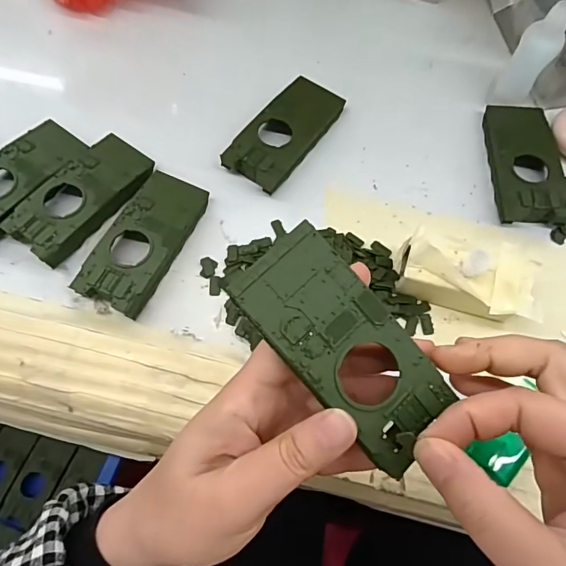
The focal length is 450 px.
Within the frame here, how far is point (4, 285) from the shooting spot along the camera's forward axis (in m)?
0.305

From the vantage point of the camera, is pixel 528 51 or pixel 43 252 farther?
pixel 528 51

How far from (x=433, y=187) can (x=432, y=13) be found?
0.200 meters

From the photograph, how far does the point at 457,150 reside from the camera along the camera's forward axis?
35.6 centimetres

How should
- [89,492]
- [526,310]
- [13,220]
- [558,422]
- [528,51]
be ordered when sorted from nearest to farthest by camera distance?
[558,422] < [89,492] < [526,310] < [13,220] < [528,51]

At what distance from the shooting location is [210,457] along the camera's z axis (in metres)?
0.183

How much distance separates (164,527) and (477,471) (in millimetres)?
123

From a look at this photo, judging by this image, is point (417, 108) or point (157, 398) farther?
point (417, 108)

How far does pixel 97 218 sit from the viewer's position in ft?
1.024

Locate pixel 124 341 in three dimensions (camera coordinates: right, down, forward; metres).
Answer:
(-0.102, 0.038, 0.289)

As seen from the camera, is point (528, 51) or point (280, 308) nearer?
point (280, 308)

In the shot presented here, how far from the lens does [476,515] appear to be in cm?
15.3

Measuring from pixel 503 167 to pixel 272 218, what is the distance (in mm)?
176

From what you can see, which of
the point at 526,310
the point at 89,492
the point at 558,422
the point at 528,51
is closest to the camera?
the point at 558,422

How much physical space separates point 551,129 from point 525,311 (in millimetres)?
167

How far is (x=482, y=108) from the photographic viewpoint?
36.7 centimetres

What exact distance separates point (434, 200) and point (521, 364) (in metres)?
0.182

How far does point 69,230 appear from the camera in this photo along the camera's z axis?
30.3 cm

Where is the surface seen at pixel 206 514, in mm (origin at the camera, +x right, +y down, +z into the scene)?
(-29, 89, 173)

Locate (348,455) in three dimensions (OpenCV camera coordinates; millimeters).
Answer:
(31, 81, 210)

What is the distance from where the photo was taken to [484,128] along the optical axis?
0.359 meters

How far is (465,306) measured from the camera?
1.004ft

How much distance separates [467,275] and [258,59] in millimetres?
310
